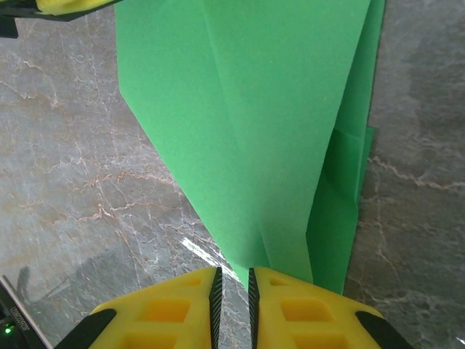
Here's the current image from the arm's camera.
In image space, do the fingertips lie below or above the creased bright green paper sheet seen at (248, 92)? Below.
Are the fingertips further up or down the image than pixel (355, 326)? Up.
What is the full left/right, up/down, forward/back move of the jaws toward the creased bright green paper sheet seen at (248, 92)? Right by 0.3 centimeters, up by 5.7 centimeters and forward by 1.6 centimeters.
